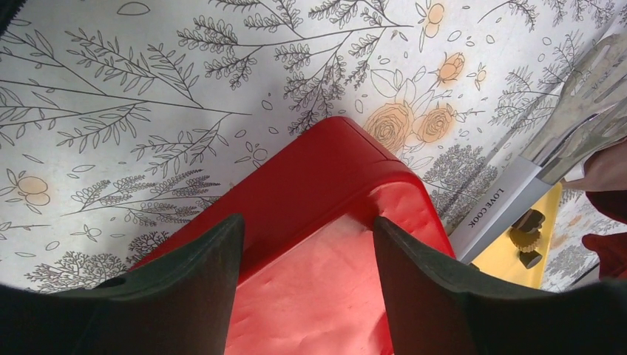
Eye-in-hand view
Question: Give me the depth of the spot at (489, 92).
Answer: approximately 22.6 cm

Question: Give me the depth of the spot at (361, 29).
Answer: approximately 16.4 cm

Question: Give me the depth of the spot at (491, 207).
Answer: approximately 26.2 cm

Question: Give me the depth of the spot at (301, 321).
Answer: approximately 16.9 cm

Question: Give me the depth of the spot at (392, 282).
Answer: approximately 11.2 cm

